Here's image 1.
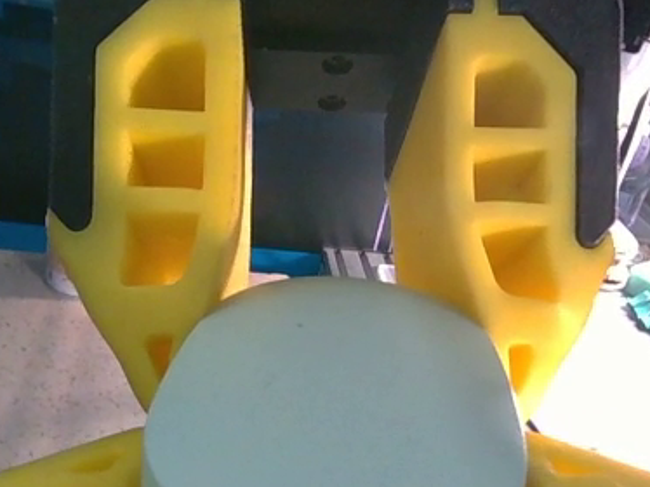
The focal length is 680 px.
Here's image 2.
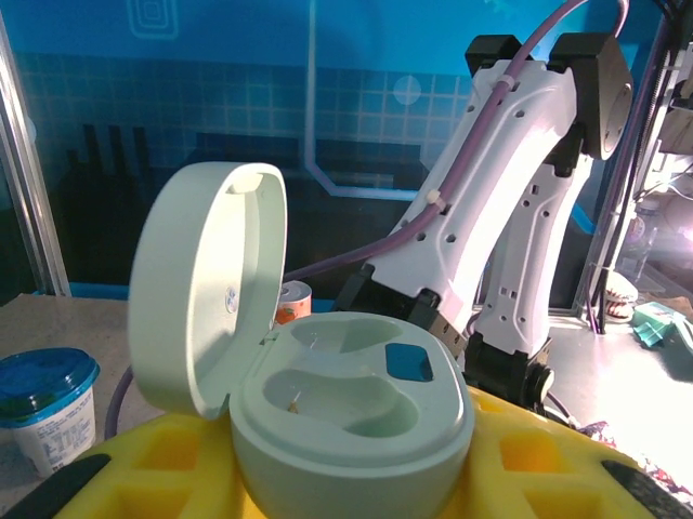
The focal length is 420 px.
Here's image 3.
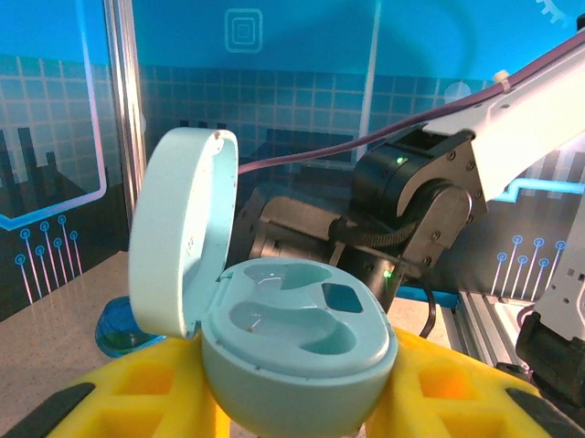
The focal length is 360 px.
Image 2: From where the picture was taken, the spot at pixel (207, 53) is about 652 mm away.
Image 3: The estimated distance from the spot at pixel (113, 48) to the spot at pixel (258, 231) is 691 mm.
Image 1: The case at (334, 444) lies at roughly 65 mm from the camera.
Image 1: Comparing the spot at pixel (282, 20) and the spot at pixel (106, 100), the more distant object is the spot at pixel (282, 20).
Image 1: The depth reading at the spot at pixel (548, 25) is 95 mm.
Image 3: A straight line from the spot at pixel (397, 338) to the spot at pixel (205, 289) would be 48 mm long.
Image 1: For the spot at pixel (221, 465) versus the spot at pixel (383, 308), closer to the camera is the spot at pixel (221, 465).
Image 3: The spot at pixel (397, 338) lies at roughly 82 mm from the camera.
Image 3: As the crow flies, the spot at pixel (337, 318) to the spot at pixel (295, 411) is 21 mm.
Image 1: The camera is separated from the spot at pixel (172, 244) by 96 mm.
